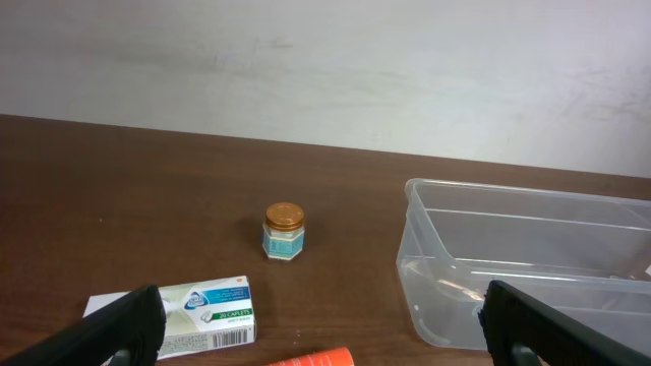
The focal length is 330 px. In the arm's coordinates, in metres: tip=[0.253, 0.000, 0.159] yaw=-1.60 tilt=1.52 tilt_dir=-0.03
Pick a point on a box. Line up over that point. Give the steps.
Box: at (209, 306)
Going straight down, the gripper lands: below the image
Offset right in the image ≈ -0.073 m
Offset up in the image ≈ 0.113 m
Image right, in the arm's axes = (cos(yaw), sin(yaw)) = (cos(-1.60), sin(-1.60)) = (-0.029, -1.000)
Image up, in the arm's axes = (-sin(yaw), cos(yaw)) = (1.000, -0.029)
Move = offset right * image right + offset up * image up = -0.073 * (-0.029, -1.000) + 0.113 * (1.000, -0.029) = (0.115, 0.070) m
Goal = tip + move = (0.253, 0.000) + (0.115, 0.070) = (0.368, 0.070) m
Length of the move = sqrt(0.115^2 + 0.070^2) = 0.135 m
Lined up before the move (within 0.02 m)? 0.135 >= 0.02, so no
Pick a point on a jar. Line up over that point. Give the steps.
Jar: at (286, 217)
Going straight down, the gripper lands: below the image
Offset right in the image ≈ -0.025 m
Offset up in the image ≈ 0.210 m
Image right, in the arm's axes = (cos(yaw), sin(yaw)) = (cos(-1.60), sin(-1.60)) = (-0.029, -1.000)
Image up, in the arm's axes = (-sin(yaw), cos(yaw)) = (1.000, -0.029)
Move = offset right * image right + offset up * image up = -0.025 * (-0.029, -1.000) + 0.210 * (1.000, -0.029) = (0.211, 0.019) m
Goal = tip + move = (0.253, 0.000) + (0.211, 0.019) = (0.464, 0.019) m
Length of the move = sqrt(0.211^2 + 0.019^2) = 0.212 m
Lined up before the move (within 0.02 m)? 0.212 >= 0.02, so no
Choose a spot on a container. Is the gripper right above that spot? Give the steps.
Container: at (559, 243)
Going straight down, the gripper lands: below the image
Offset right in the image ≈ 0.285 m
Offset up in the image ≈ 0.227 m
Image right, in the arm's axes = (cos(yaw), sin(yaw)) = (cos(-1.60), sin(-1.60)) = (-0.029, -1.000)
Image up, in the arm's axes = (-sin(yaw), cos(yaw)) = (1.000, -0.029)
Move = offset right * image right + offset up * image up = 0.285 * (-0.029, -1.000) + 0.227 * (1.000, -0.029) = (0.219, -0.292) m
Goal = tip + move = (0.253, 0.000) + (0.219, -0.292) = (0.472, -0.292) m
Length of the move = sqrt(0.219^2 + (-0.292)^2) = 0.365 m
Lined up (within 0.02 m)? 0.365 >= 0.02, so no
